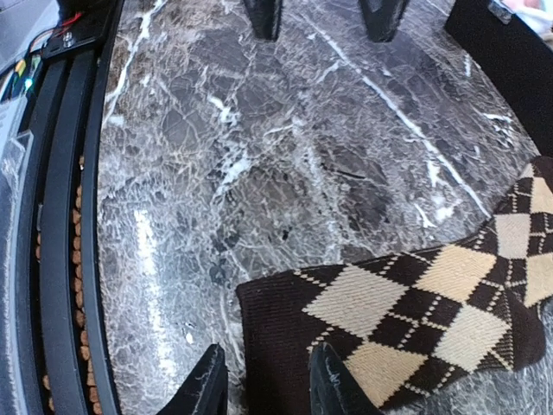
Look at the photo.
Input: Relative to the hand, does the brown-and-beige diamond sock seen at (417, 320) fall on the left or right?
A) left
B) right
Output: B
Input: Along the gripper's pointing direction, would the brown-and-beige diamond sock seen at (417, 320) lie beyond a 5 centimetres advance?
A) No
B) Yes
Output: A
